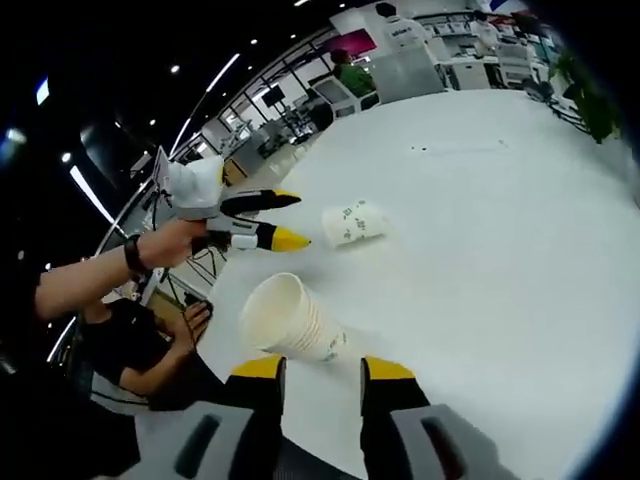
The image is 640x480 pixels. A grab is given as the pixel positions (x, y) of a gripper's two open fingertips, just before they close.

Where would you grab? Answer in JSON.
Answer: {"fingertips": [[276, 363], [318, 292]]}

